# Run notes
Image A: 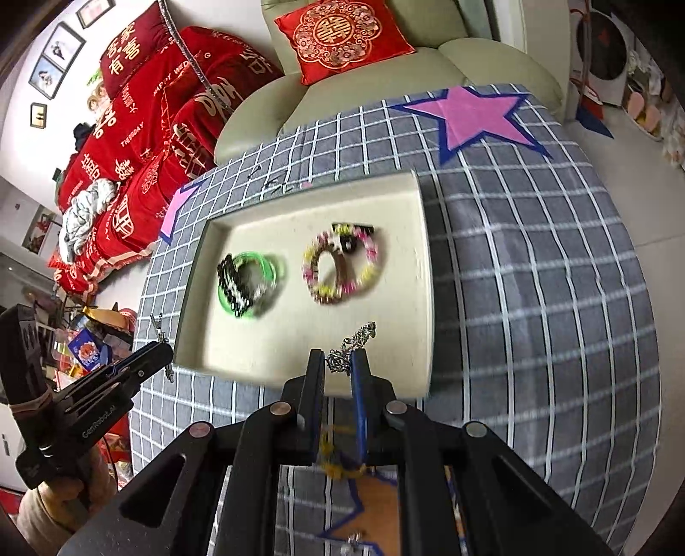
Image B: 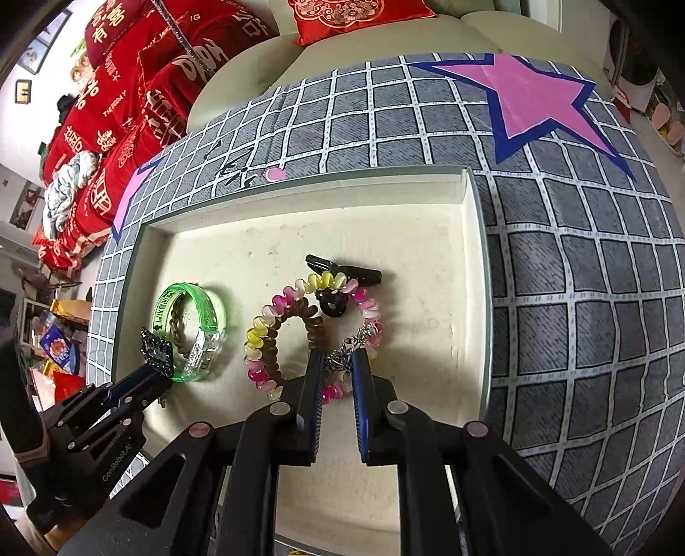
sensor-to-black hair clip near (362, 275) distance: 14.2 centimeters
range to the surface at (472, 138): 15.0 centimeters
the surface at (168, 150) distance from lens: 32.4 centimeters
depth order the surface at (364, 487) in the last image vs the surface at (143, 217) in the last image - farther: the surface at (143, 217) in the last image
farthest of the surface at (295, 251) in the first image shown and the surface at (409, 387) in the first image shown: the surface at (295, 251) in the first image shown
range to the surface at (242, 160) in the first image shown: 43.5 centimeters
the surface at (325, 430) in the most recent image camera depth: 13.6 centimeters
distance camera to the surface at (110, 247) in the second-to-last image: 122.5 centimeters
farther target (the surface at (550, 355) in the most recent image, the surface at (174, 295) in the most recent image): the surface at (174, 295) in the most recent image
